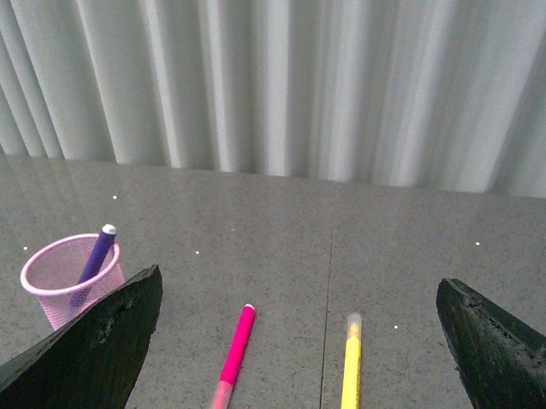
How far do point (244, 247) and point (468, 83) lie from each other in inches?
18.88

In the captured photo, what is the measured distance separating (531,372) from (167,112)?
2.398 feet

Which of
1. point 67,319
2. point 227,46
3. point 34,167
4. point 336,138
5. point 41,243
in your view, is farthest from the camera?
point 34,167

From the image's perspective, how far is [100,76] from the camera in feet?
2.20

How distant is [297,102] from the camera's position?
64.9 centimetres

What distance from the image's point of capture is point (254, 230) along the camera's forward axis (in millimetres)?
543

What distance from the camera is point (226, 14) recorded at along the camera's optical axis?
59.2 centimetres

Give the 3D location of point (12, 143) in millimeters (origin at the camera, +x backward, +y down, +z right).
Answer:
(-816, -146, -627)

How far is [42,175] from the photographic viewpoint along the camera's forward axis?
2.344ft

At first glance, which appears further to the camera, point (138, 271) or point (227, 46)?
point (227, 46)

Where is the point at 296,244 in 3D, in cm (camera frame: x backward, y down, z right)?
(-51.4, 6.0, 3.5)

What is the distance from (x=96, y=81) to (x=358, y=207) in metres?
0.60

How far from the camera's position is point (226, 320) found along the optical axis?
1.272 feet

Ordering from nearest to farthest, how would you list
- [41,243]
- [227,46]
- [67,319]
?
[67,319] → [41,243] → [227,46]

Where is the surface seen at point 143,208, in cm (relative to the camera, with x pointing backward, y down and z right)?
(-60.5, 0.7, -23.0)

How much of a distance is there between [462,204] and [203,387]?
54.2 centimetres

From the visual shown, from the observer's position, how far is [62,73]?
697 mm

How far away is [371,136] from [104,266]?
0.53 meters

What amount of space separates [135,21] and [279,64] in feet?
0.96

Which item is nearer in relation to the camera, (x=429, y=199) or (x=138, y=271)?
(x=138, y=271)

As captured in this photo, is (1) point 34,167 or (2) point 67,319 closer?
(2) point 67,319

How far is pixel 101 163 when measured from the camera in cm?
76.8

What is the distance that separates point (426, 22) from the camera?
0.55 m
